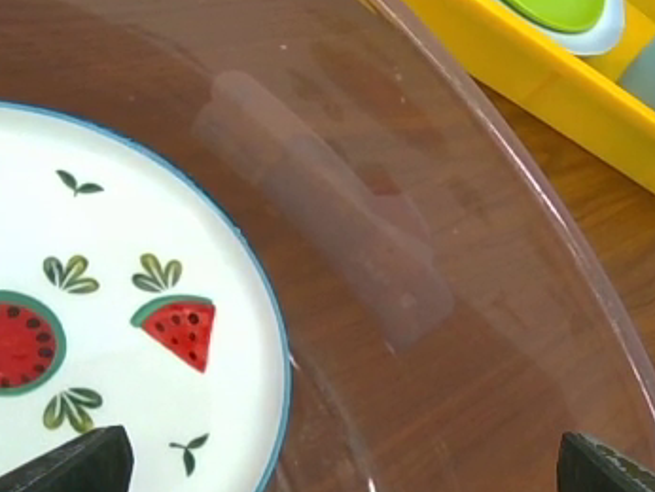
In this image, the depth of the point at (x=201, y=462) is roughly 28.2 cm.
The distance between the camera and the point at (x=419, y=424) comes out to 38.6 cm.
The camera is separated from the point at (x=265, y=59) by 31.2 cm.
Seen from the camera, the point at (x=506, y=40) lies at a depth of 49.8 cm.
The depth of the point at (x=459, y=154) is 28.2 cm.
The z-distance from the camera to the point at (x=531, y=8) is 54.7 cm.
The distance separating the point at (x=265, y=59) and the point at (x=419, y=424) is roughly 20.0 cm.
